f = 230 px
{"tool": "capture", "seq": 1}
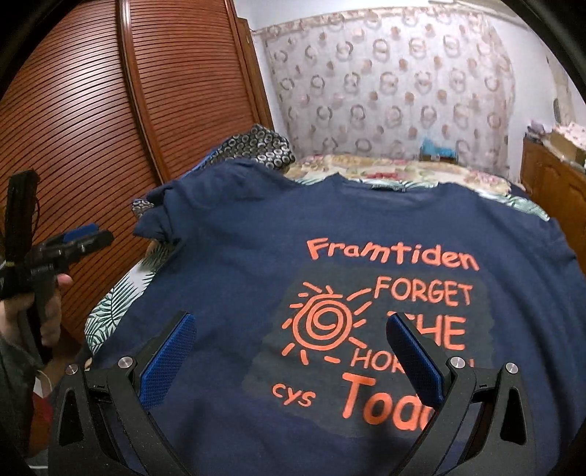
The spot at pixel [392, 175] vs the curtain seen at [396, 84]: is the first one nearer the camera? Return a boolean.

True

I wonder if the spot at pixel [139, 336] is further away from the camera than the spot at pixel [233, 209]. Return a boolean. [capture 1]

False

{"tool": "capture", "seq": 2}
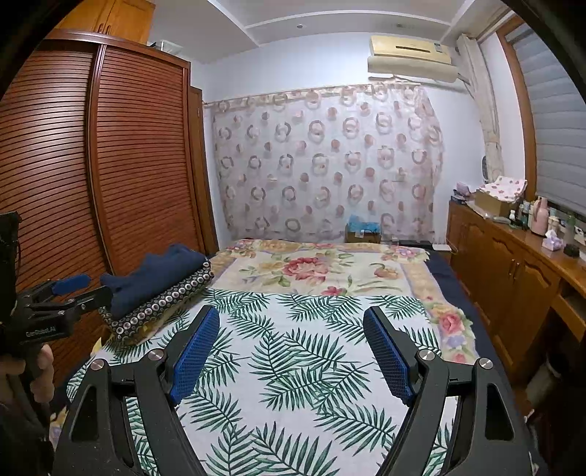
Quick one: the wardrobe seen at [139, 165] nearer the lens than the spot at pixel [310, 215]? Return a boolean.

True

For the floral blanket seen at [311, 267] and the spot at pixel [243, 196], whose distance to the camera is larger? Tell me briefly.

The spot at pixel [243, 196].

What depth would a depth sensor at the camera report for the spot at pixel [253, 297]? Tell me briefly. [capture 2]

Roughly 43.9 cm.

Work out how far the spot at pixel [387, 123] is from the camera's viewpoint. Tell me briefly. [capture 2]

166.5 cm or so.

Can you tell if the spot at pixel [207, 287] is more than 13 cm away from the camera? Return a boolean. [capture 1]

True

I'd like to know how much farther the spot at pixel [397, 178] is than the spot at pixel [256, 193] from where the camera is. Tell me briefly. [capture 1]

About 63.6 cm.

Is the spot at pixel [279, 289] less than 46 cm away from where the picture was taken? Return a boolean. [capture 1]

True

